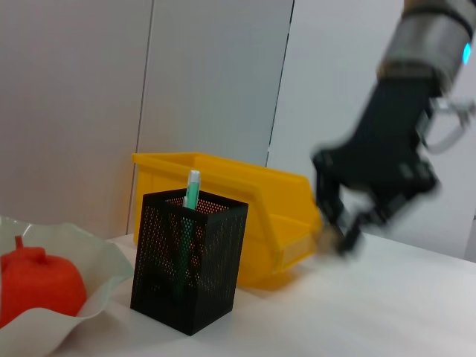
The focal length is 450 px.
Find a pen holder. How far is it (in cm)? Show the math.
Location: (189, 248)
Edges: (176, 329), (194, 211)
Apparent size = sqrt((194 - 176)^2 + (329 - 211)^2) = 119 px
True size ≈ 10.8 cm
Depth = focal length * true size / apparent size = 450 * 10.8 / 119 = 40.8 cm
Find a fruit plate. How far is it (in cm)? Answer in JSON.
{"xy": [33, 335], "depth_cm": 29.7}
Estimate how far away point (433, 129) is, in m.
0.813
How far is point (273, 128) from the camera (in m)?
0.949
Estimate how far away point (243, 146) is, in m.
0.863
